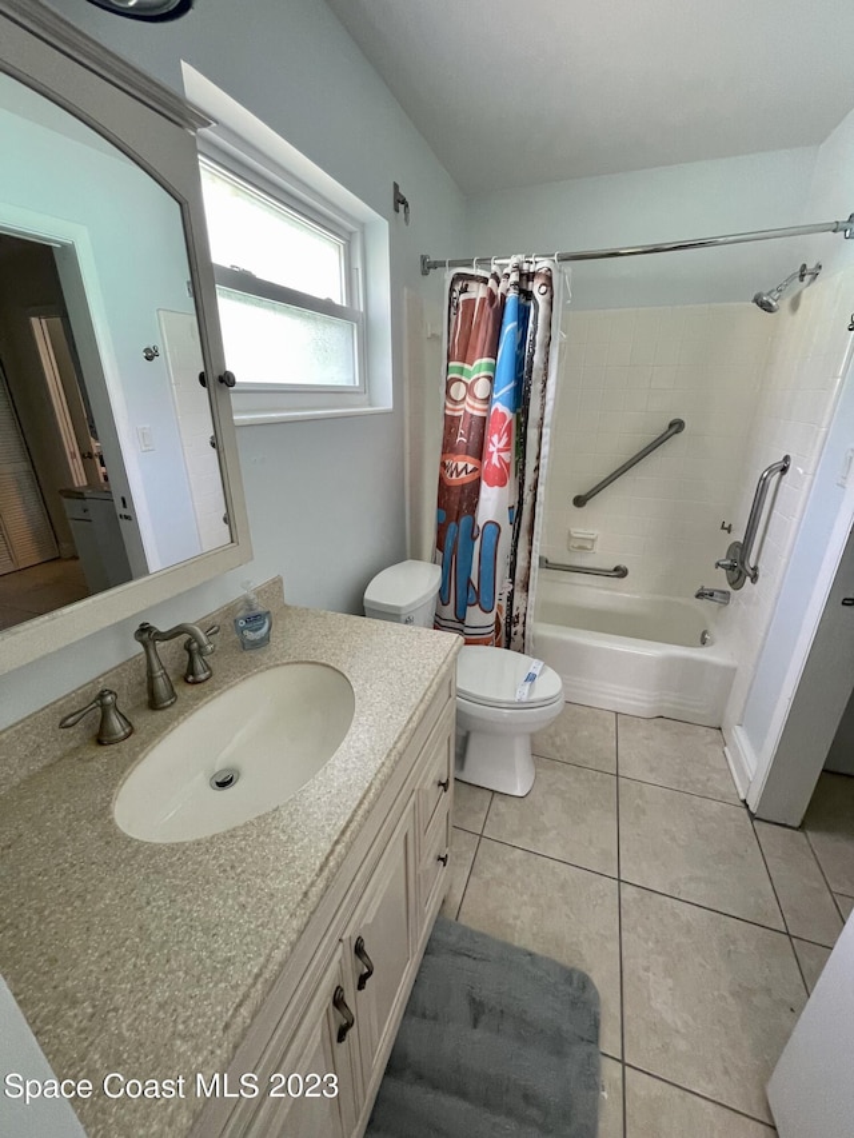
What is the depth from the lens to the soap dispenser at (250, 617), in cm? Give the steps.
Edge pixels: (248, 582), (247, 651)
Actual span across the line of sight: about 15.8 cm
Apparent span = sqrt((248 - 247)^2 + (651 - 582)^2) = 69 px
Focal length: about 450 px
Depth = focal length * actual span / apparent span = 450 * 15.8 / 69 = 103.0 cm
